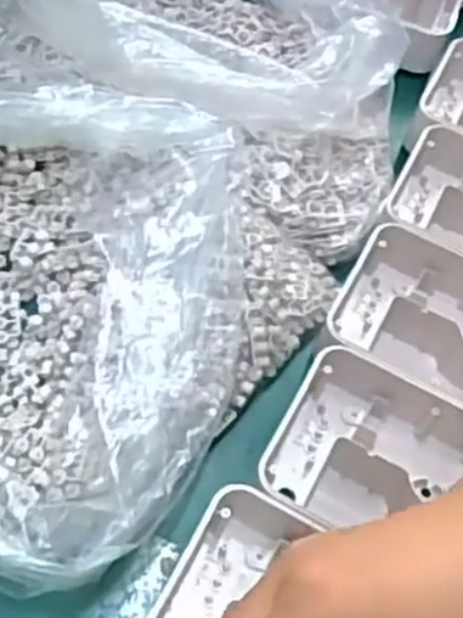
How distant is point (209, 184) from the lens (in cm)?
44.9

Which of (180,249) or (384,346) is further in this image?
(384,346)

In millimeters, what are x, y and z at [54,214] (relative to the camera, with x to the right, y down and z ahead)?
(-104, -55, 490)

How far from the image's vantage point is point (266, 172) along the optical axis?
52.7 cm

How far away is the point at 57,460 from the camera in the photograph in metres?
0.42

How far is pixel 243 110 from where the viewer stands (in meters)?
0.51

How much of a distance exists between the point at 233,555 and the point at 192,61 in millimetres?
284

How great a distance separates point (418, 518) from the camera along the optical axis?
0.30 meters

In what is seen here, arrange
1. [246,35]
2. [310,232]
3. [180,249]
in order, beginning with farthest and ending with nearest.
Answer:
[246,35] > [310,232] > [180,249]

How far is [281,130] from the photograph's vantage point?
0.53 m

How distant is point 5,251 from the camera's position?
48.8cm

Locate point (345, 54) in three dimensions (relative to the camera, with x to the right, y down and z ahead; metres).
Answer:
(0.069, -0.155, 0.524)

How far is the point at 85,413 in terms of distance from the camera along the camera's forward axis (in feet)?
1.42

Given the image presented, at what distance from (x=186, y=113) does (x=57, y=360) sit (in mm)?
151

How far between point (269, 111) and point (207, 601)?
0.28 m

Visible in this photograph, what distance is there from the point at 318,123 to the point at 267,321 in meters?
0.13

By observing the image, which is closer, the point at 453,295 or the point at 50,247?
the point at 50,247

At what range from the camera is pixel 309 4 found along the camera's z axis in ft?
2.05

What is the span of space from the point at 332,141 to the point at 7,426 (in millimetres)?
275

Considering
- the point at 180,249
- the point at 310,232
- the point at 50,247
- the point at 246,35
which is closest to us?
the point at 180,249

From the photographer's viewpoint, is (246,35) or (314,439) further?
(246,35)

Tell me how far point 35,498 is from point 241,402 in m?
0.13

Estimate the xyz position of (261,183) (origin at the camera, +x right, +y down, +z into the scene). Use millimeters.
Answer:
(18, -77, 525)
